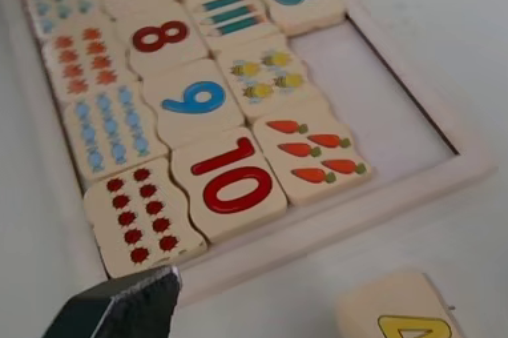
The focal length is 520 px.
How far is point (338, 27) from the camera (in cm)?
19.6
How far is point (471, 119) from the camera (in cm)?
17.6
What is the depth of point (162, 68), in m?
0.184
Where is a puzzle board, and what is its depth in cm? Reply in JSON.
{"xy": [418, 152], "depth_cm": 16.9}
